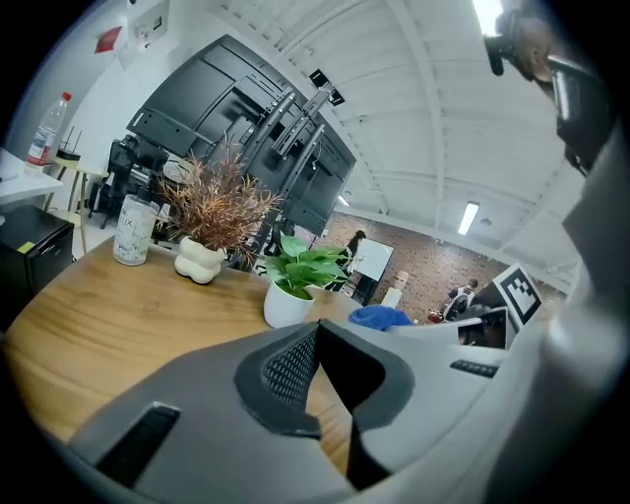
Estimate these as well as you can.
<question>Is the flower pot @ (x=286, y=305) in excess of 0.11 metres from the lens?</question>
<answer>yes</answer>
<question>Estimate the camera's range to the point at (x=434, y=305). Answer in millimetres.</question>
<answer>It's roughly 2558 millimetres from the lens.</answer>
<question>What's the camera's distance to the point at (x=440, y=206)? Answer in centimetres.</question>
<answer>Its depth is about 232.0 centimetres.</answer>
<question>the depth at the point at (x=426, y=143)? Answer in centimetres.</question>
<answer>Its depth is about 150.8 centimetres.</answer>
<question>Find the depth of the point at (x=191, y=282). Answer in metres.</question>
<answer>Looks like 0.253 metres.</answer>
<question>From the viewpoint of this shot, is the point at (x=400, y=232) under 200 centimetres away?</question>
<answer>no</answer>
